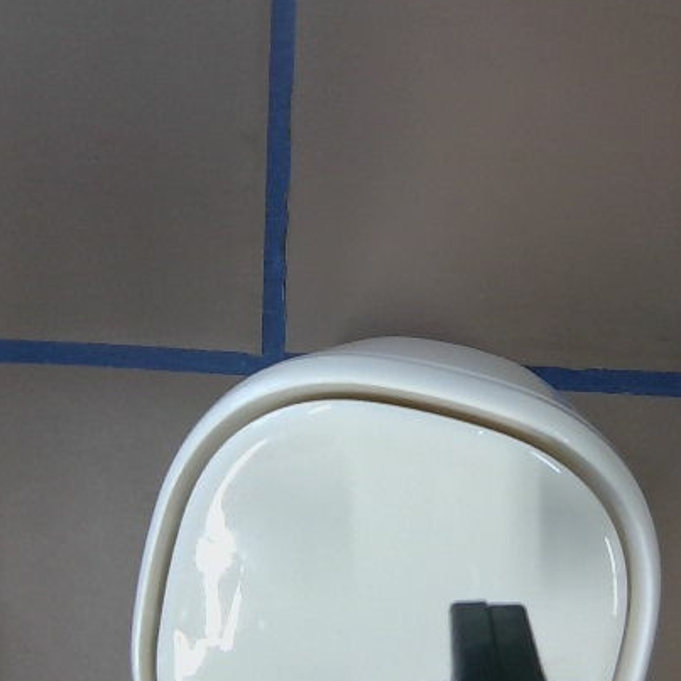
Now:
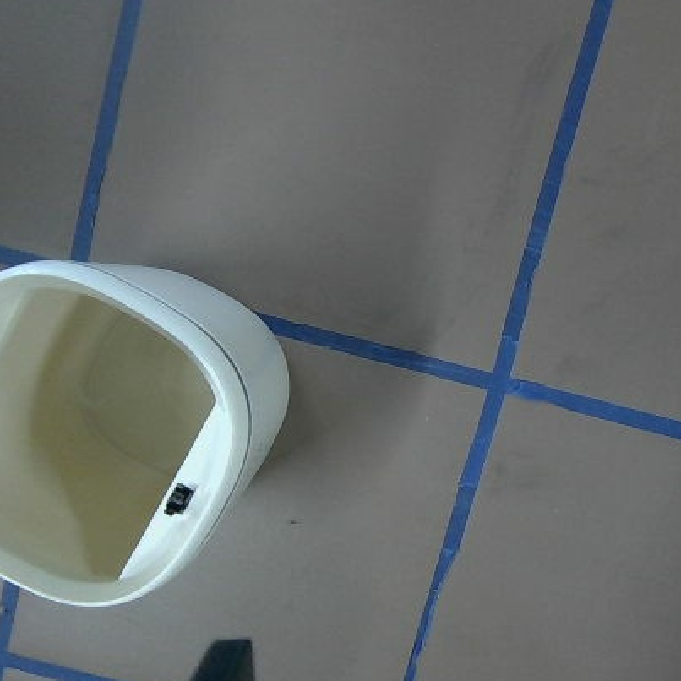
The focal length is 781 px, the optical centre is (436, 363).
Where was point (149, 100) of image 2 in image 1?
[329, 115]
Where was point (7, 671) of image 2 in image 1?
out of view
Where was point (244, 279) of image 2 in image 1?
[495, 325]
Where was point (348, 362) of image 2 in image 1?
[657, 407]
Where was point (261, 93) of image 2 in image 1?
[475, 72]
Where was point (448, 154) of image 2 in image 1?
out of view
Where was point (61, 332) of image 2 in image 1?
hidden
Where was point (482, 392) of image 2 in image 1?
out of view
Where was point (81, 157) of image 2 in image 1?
[254, 211]
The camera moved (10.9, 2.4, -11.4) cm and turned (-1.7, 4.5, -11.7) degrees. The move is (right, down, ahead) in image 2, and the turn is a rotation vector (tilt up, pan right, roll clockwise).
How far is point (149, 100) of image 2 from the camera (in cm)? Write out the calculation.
Same point in image 1: (329, 115)
Lens distortion: small
Corrected for the turn = (329, 115) rotated by (1.7, -4.5, 11.7) degrees = (321, 63)
Parallax in x = 321 - 149 = 172 px
Pixels from centre = 321 - 436 = -115 px
Depth = (focal length · move right - pixels from centre · move ahead) / parallax = (781 · 10.9 - (-115) · (-11.4)) / 172 = (8512.9 - 1311) / 172 = 7201.9 / 172 = 41.9 cm
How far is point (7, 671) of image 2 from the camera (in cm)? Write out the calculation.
Same point in image 1: out of view, so can't triangulate
Depth ≈ 46.9 cm
